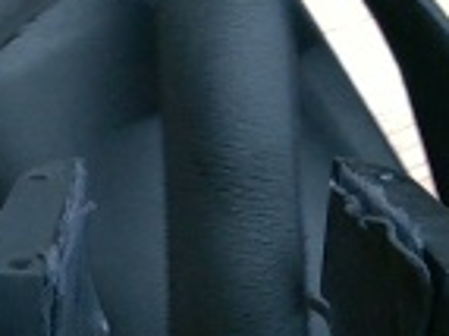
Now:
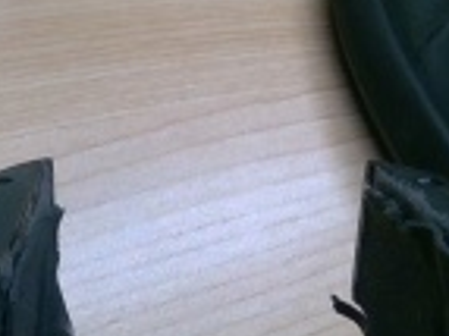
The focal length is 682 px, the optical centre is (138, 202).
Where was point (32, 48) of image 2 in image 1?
out of view
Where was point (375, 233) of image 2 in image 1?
on the gripper
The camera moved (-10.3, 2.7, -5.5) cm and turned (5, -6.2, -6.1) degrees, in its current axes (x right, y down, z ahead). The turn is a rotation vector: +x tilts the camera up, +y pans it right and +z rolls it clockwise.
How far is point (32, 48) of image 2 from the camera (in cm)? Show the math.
Same point in image 1: out of view, so can't triangulate
Depth by eye: about 19.2 cm
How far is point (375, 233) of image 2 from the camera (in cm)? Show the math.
Same point in image 1: it moves with the camera, so can't triangulate
Depth by eye: about 10.1 cm
